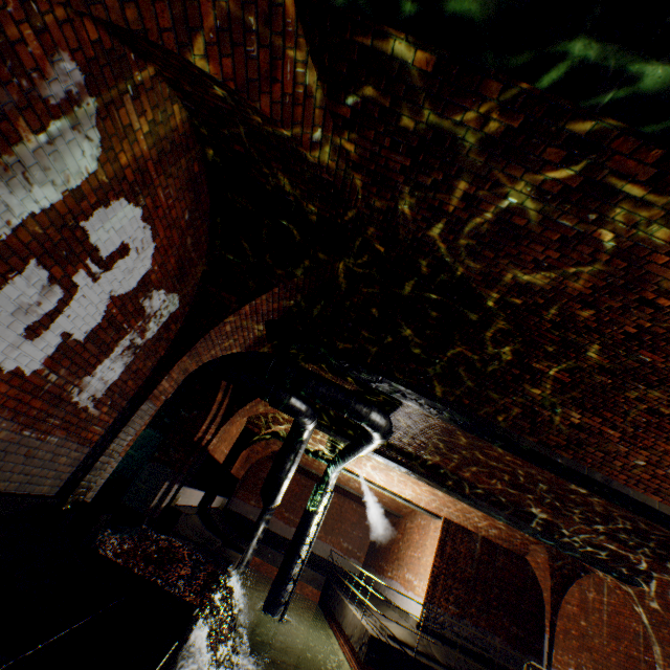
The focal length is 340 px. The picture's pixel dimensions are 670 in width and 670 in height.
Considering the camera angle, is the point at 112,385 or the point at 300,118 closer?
the point at 300,118

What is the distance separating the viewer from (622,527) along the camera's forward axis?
26.3 ft

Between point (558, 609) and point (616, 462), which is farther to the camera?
point (558, 609)

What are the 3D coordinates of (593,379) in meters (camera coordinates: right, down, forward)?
(3.41, 0.59, 4.42)

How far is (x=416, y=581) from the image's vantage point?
13.9 meters

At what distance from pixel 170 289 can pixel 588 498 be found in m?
9.37

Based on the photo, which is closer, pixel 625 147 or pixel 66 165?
pixel 625 147

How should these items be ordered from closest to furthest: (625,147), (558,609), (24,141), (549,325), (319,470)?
(625,147)
(24,141)
(549,325)
(558,609)
(319,470)

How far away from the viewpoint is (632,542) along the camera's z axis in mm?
8492

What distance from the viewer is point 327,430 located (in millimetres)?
10336

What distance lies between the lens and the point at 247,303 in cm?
538

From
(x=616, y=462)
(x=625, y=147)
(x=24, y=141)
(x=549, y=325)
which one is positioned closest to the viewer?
(x=625, y=147)

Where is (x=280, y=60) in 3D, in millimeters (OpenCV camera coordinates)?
(-422, -2112, 2574)

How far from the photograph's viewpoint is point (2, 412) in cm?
314

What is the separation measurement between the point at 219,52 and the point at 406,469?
10.2 m

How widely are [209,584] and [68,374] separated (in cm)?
599

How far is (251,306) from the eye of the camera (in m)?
5.47

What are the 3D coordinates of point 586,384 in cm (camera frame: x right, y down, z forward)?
(341, 67, 454)

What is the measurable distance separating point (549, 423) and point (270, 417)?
10495 millimetres

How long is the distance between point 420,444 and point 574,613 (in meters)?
10.3

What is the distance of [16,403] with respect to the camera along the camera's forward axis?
127 inches

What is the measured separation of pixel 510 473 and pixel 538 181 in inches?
306

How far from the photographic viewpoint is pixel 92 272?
3.38m
